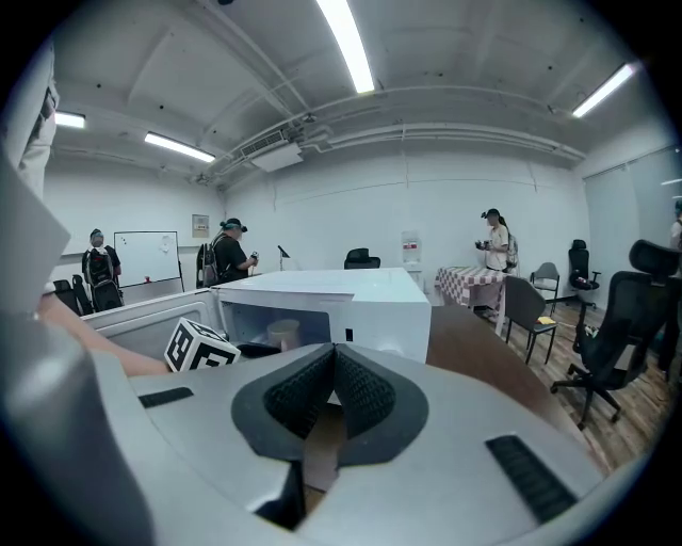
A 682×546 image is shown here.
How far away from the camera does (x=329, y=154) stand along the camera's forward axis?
2631 millimetres

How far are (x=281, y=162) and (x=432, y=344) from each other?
3.404m

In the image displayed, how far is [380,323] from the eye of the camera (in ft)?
0.606

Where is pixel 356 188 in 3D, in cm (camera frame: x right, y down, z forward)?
(31.2, -135.9, 256.1)

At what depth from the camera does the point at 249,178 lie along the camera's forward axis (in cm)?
327.9

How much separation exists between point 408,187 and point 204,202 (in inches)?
174.62

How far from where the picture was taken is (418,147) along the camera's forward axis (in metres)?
2.136

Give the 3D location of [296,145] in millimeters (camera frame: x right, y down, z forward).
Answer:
(-664, -1977, 2187)

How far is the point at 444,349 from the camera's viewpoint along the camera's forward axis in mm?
421

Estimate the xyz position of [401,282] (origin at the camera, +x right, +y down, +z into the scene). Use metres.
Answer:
(0.113, 0.025, 0.276)

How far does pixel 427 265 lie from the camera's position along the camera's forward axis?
7.618 feet

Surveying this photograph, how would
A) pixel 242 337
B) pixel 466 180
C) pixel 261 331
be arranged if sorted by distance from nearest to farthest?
pixel 242 337 → pixel 261 331 → pixel 466 180

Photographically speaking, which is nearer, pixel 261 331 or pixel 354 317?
pixel 354 317

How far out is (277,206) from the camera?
3.099 meters

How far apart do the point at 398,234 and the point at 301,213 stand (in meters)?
1.805

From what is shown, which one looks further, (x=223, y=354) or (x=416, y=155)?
(x=416, y=155)

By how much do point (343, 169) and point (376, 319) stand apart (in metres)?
3.012

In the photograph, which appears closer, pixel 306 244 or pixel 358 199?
pixel 358 199

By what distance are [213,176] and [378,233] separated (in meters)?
3.931

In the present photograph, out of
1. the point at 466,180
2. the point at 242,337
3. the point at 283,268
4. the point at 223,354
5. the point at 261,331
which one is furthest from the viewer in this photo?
the point at 283,268

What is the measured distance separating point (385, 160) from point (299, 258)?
7.644 feet

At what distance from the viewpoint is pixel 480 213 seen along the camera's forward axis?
77.08 inches

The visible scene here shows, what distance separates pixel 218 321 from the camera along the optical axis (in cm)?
33.0
